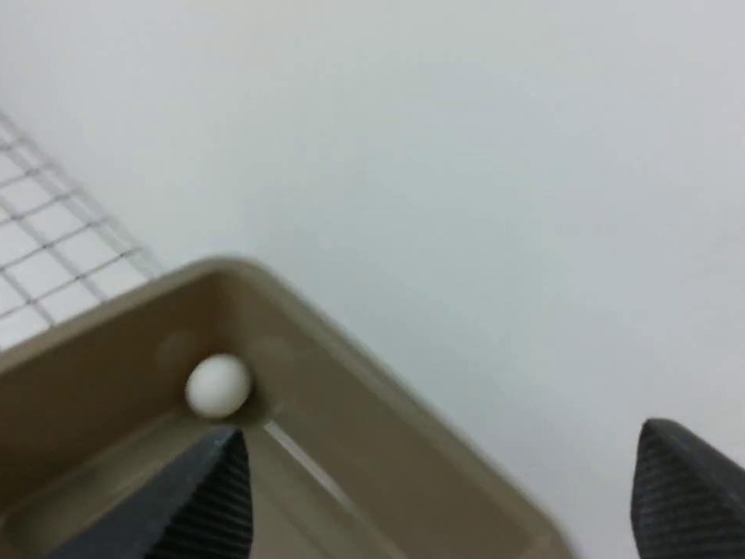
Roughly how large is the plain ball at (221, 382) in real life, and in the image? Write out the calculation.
Physical size ≈ 4.7 cm
Endpoints: (194, 411), (242, 362)
Apparent size = sqrt((242 - 194)^2 + (411 - 362)^2) = 69 px
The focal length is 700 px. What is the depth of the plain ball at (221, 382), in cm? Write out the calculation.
Distance = focal length * physical size / apparent size = 700 * 4.7 / 69 = 47.7 cm
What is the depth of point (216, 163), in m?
0.463
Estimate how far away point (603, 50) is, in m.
0.253
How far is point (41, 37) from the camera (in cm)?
55.3
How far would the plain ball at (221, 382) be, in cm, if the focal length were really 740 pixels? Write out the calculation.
Distance = focal length * physical size / apparent size = 740 * 4.7 / 69 = 50.4 cm
